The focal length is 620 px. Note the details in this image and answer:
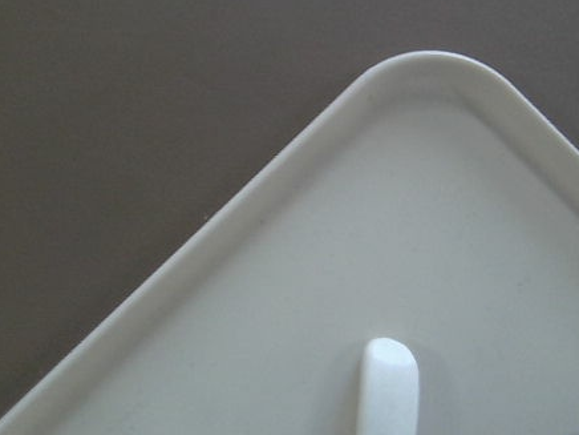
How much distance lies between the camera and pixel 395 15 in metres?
0.199

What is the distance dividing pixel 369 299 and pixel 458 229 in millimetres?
36

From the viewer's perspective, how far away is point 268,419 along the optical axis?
7.06 inches

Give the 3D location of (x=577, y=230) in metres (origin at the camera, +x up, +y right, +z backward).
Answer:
(-0.004, 0.091, -0.193)

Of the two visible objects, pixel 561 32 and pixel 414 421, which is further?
pixel 561 32

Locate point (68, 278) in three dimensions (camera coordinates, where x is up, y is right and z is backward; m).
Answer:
(-0.018, -0.064, -0.182)

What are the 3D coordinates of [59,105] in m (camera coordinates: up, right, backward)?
(0.033, -0.069, -0.188)

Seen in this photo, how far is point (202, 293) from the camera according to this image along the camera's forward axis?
181 mm

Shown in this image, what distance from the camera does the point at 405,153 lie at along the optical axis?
19.2 cm

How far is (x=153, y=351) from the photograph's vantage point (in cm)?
17.9

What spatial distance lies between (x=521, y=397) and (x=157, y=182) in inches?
5.03

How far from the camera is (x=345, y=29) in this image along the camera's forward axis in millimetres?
197

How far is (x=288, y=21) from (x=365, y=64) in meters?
0.028

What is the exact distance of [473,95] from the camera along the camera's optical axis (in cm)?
19.1

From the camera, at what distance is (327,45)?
0.196 meters

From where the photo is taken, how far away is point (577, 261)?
0.192m

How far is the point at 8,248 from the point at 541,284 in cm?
16.0

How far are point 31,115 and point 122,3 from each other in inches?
1.74

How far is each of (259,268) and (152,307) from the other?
33 millimetres
